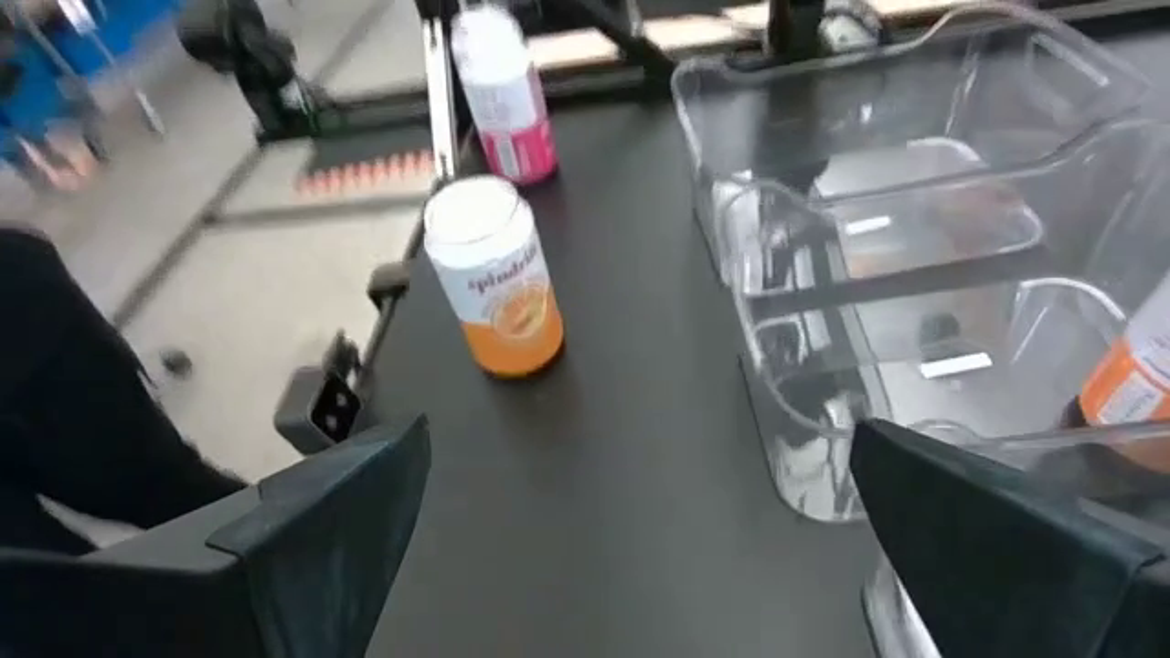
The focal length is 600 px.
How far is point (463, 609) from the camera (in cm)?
31.2
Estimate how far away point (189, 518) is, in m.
0.07
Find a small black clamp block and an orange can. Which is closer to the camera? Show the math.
Small black clamp block: pixel (319, 408), depth: about 37.0 cm
Orange can: pixel (481, 240), depth: about 32.6 cm
Compare the depths: 32.6 < 37.0
Answer: orange can
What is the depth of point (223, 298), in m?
1.96
